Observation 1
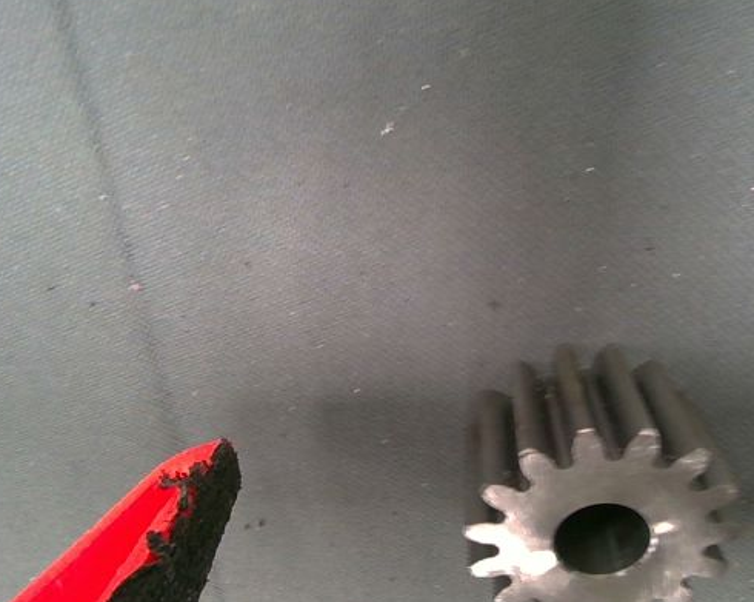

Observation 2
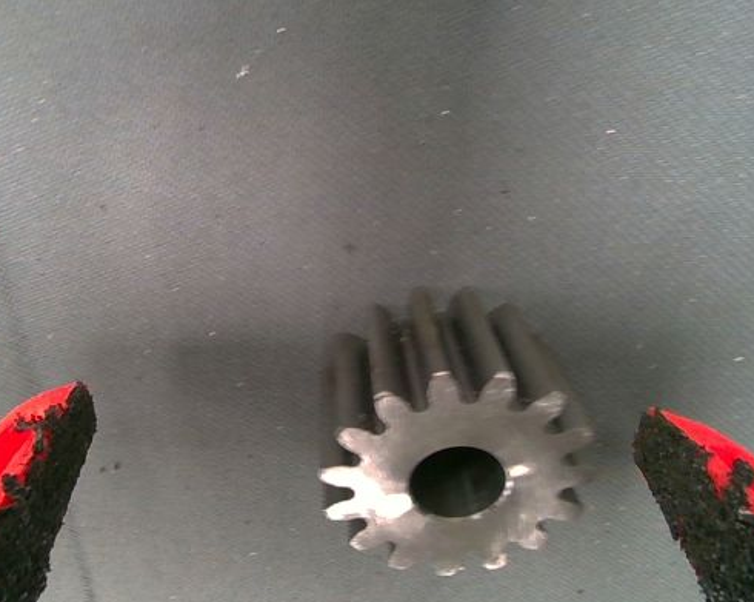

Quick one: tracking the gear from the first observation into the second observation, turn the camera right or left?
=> left
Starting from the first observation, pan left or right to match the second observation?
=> right
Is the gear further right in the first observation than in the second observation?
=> yes
